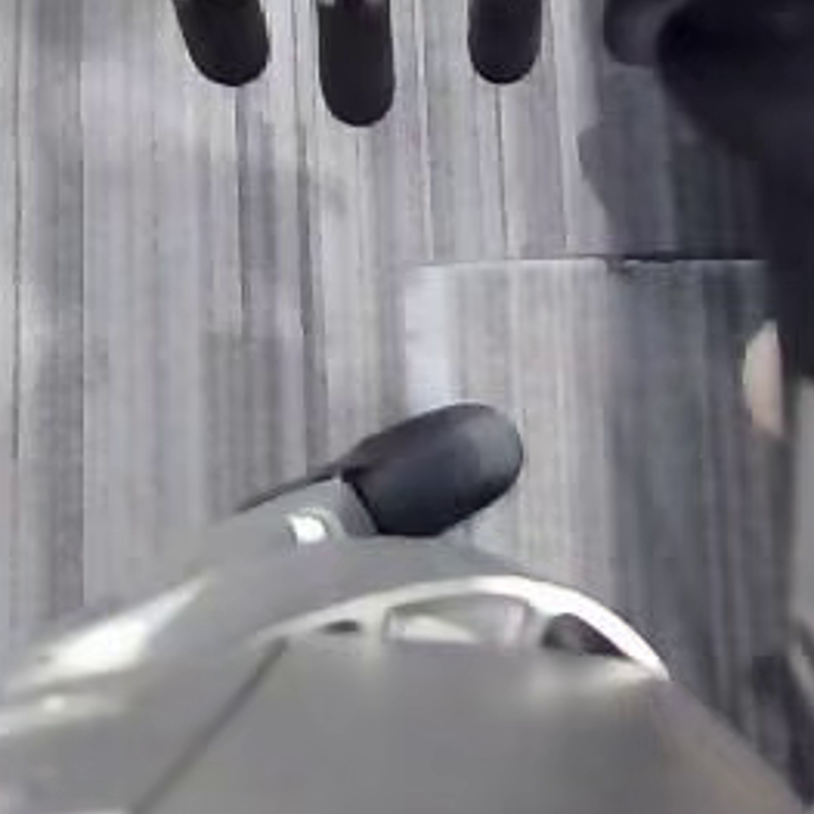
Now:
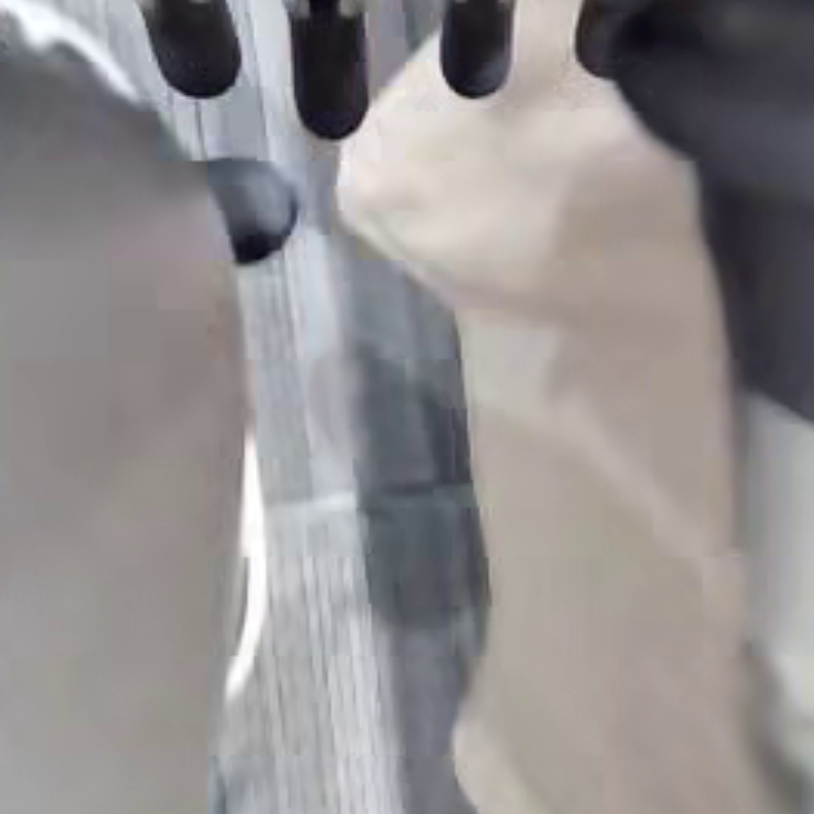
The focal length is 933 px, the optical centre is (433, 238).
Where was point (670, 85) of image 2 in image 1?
on the gripper
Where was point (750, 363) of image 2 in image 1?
on the gripper
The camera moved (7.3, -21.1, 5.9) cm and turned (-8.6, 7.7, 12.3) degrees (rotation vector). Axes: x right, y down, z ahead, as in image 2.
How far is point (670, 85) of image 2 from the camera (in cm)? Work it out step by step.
In image 1: it moves with the camera, so can't triangulate
Depth by eye ~ 6.3 cm
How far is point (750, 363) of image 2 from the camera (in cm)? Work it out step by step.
In image 1: it moves with the camera, so can't triangulate
Depth by eye ~ 7.0 cm
